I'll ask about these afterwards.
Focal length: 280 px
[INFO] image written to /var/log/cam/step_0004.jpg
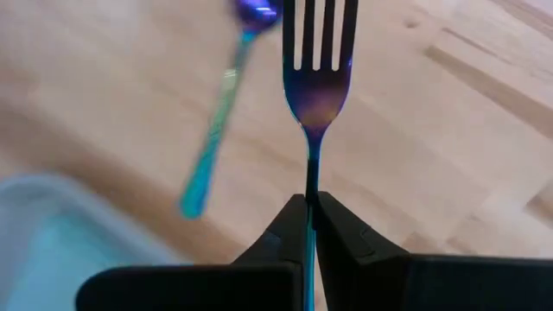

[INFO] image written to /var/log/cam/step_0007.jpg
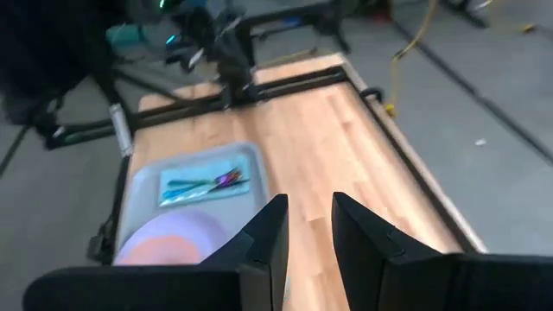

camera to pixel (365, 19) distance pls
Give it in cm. 306.8
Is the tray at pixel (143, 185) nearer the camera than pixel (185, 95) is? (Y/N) Y
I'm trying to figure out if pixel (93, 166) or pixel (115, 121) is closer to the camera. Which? pixel (115, 121)
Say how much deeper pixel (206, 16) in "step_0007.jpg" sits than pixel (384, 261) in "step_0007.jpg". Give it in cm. 46.9
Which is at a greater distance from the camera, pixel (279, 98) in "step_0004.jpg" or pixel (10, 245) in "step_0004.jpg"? pixel (10, 245) in "step_0004.jpg"
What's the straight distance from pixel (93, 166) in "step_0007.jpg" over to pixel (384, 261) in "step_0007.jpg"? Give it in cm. 242.3
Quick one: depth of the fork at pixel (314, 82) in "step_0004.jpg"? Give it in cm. 9.6
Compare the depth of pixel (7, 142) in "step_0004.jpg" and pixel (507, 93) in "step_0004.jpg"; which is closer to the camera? pixel (507, 93) in "step_0004.jpg"
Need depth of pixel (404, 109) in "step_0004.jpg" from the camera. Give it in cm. 18.1
